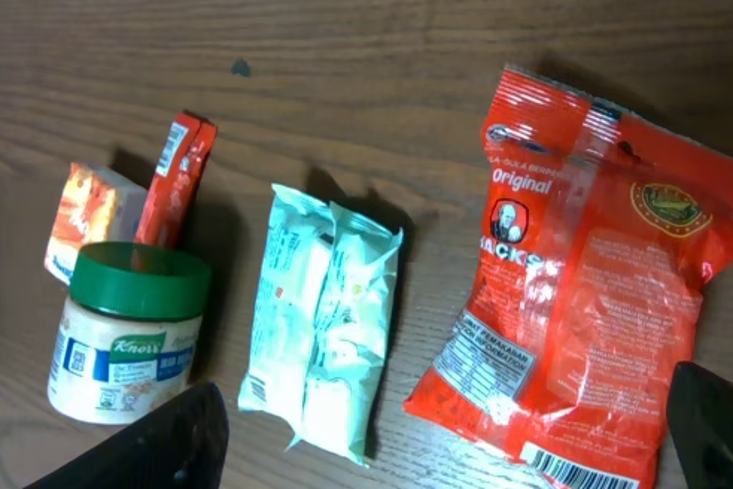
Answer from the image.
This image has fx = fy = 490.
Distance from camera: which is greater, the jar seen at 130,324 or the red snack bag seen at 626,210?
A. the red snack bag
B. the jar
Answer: B.
